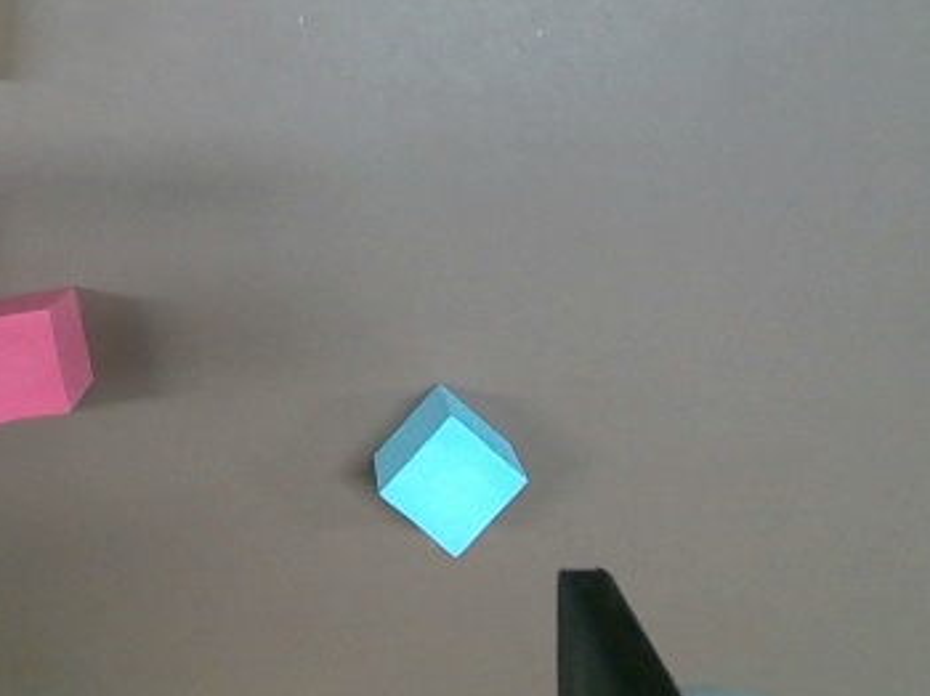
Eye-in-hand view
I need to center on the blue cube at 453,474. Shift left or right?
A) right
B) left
A

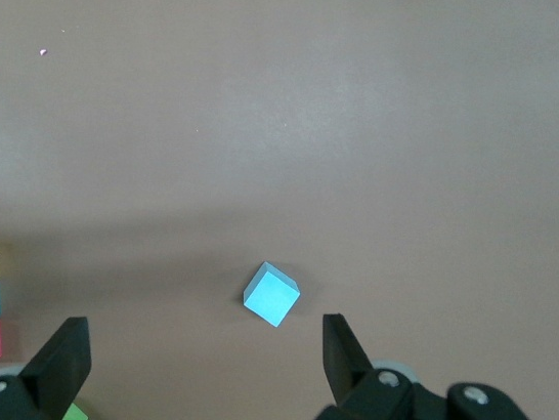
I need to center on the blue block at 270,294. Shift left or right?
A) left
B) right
B

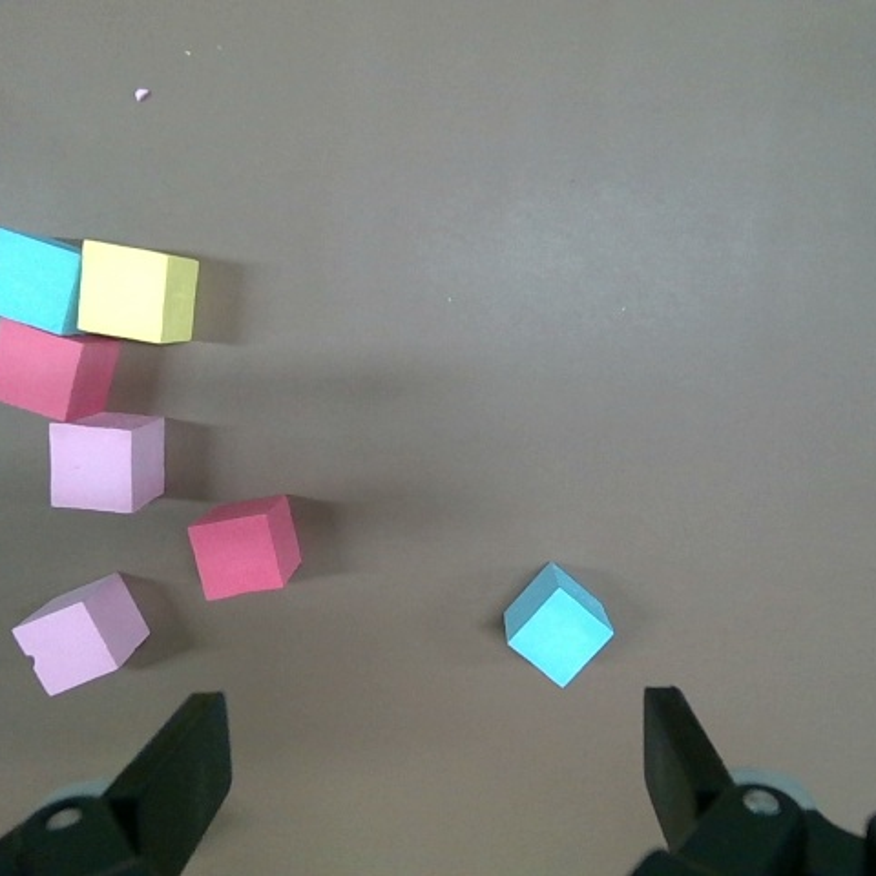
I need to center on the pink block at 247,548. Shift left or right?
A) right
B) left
B

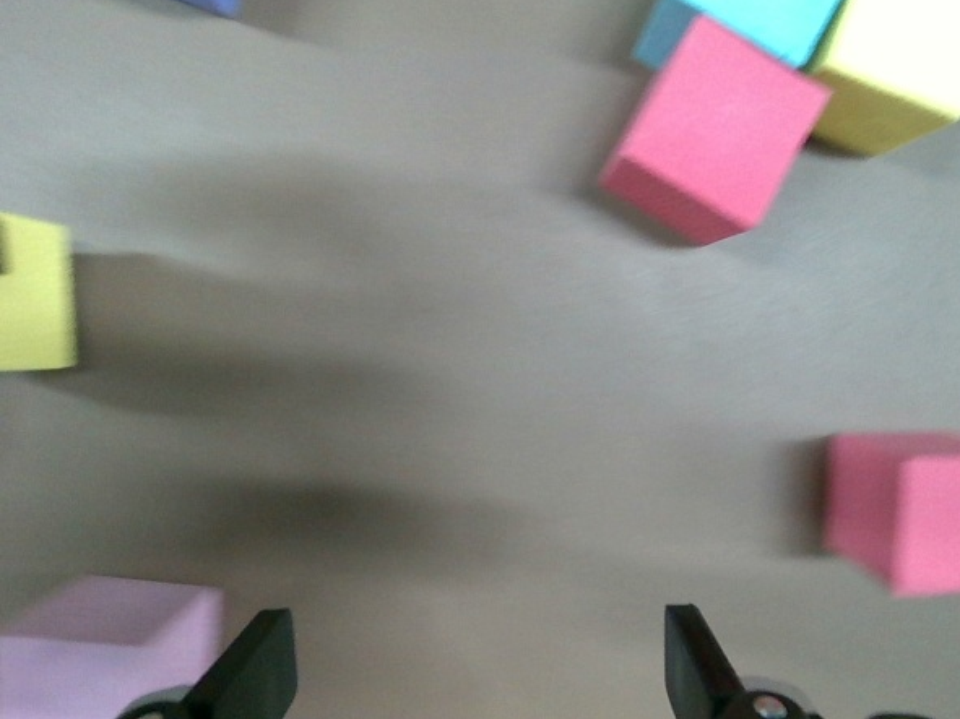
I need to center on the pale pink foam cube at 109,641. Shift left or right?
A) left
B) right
A

